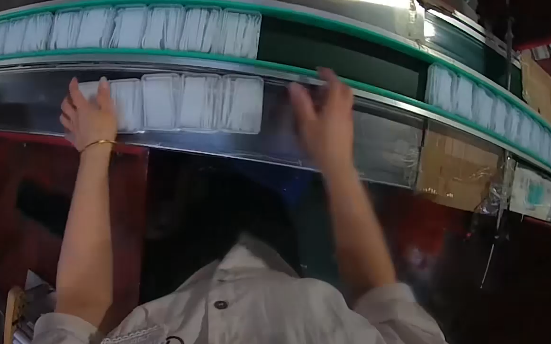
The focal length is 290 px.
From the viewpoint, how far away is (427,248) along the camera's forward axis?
0.690 m

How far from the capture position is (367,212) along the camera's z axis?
0.359 meters

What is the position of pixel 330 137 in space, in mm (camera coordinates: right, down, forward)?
(69, -42, 358)

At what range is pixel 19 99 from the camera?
1.192 feet

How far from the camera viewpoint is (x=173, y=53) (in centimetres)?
38.4

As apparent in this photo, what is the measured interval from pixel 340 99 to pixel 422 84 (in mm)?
218

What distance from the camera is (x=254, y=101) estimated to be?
0.409 m

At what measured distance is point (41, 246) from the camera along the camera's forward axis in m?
0.452

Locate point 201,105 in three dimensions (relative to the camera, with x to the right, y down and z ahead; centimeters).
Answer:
(-10.3, -9.7, 40.0)

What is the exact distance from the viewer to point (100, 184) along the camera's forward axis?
1.035 ft

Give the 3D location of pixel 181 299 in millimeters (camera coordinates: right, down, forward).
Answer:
(-91, 130, 264)

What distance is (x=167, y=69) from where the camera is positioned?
0.388 meters

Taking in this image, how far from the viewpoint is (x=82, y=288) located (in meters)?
0.260
